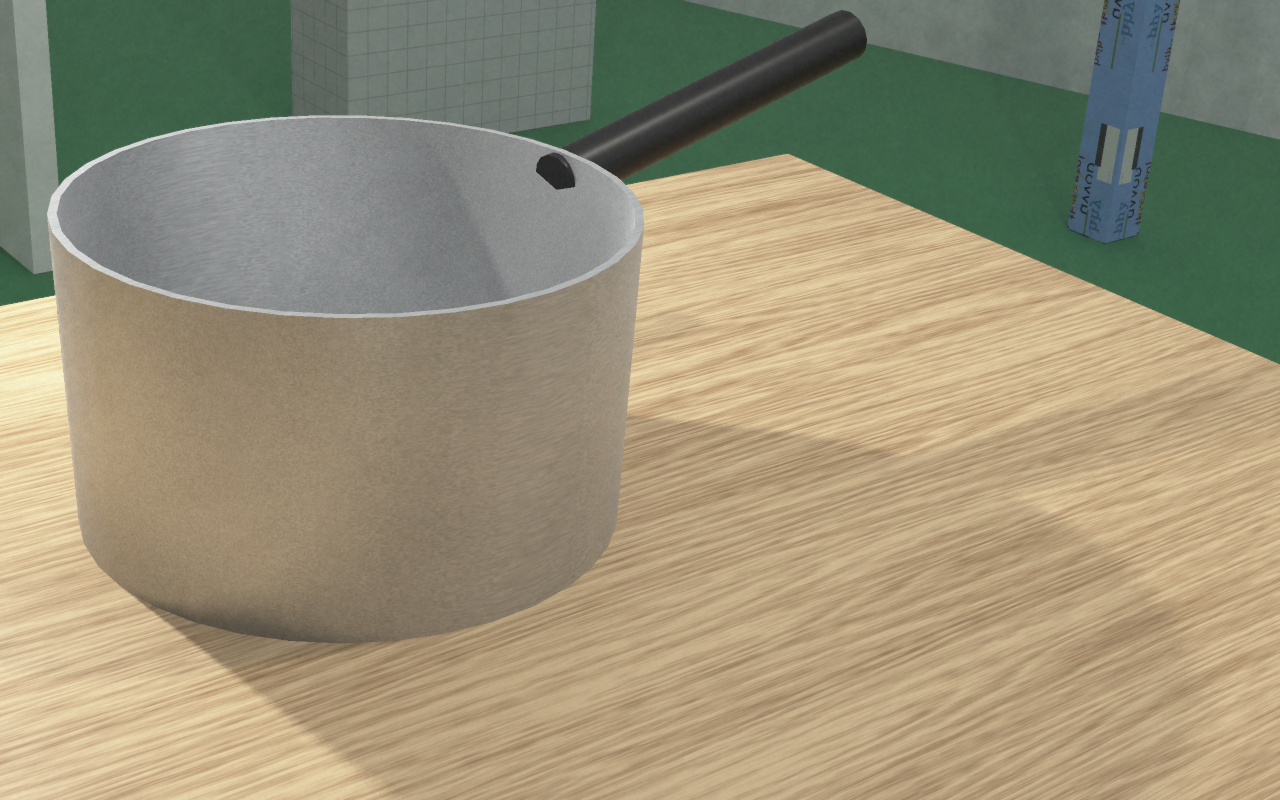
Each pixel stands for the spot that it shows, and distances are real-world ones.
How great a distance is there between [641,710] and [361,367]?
0.448 ft

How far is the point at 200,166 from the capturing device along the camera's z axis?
73.4 centimetres

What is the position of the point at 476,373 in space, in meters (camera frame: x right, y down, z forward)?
(-0.050, -0.008, 0.600)

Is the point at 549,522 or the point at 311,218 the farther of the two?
the point at 311,218

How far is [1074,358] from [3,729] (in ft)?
1.636

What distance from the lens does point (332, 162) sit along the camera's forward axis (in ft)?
2.490

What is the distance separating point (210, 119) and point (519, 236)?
9.223ft

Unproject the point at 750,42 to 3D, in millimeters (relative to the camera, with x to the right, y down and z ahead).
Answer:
(234, -757, 4138)

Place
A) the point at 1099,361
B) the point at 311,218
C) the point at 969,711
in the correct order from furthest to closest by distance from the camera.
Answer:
the point at 1099,361
the point at 311,218
the point at 969,711

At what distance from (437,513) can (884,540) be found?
0.181m

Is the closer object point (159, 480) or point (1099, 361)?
point (159, 480)

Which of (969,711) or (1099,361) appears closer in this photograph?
(969,711)

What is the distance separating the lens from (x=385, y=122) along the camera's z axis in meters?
0.755

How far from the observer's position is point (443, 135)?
75.4 cm

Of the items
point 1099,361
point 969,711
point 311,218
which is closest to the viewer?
point 969,711

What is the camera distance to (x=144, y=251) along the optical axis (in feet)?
2.376

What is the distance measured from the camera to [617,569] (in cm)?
68.2

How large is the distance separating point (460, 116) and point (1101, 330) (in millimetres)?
2574

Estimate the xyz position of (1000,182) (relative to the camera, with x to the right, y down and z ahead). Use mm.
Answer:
(625, -377, 3387)

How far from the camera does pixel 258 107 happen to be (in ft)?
11.554

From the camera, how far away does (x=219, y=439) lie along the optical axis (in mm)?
600

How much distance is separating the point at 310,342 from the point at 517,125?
2927 millimetres

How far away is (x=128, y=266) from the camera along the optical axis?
0.718m
